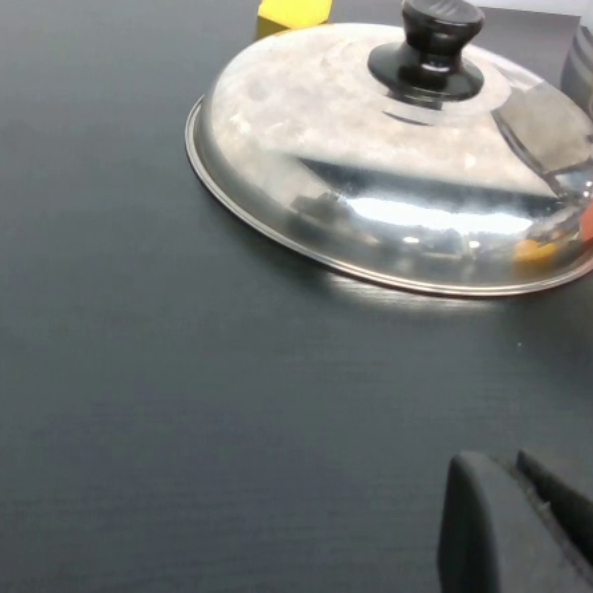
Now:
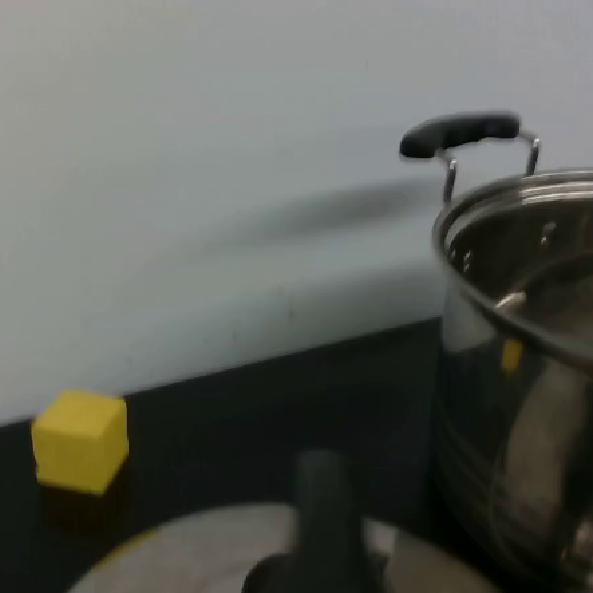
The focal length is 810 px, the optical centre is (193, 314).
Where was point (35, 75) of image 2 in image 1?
out of view
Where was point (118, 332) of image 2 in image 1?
out of view
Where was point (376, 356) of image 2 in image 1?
[560, 24]
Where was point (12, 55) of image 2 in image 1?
out of view
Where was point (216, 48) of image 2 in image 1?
out of view
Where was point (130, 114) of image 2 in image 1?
out of view
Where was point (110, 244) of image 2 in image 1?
out of view
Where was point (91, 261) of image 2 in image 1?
out of view
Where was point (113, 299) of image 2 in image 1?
out of view
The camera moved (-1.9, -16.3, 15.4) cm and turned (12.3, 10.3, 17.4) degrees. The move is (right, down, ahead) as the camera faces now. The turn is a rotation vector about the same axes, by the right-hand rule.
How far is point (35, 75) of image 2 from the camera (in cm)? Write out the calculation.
Same point in image 1: out of view, so can't triangulate
Depth by eye ≈ 40.4 cm
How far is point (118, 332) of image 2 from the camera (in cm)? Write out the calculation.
Same point in image 1: out of view, so can't triangulate
Depth by eye ≈ 49.1 cm
